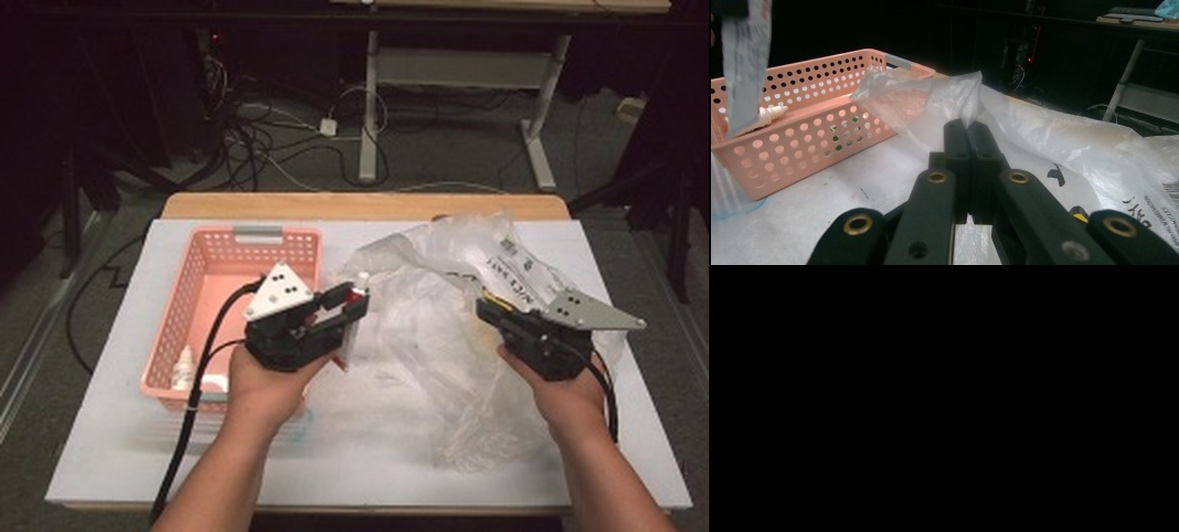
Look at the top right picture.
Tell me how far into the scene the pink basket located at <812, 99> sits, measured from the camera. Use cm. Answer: 45.1 centimeters
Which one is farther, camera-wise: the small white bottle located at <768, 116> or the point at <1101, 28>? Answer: the point at <1101, 28>
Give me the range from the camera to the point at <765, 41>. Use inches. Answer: 6.5 inches
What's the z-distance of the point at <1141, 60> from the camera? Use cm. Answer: 130.3 centimeters
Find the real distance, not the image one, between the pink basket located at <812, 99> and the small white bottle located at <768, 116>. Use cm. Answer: 8.6 centimeters
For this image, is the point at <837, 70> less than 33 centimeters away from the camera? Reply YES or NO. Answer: NO
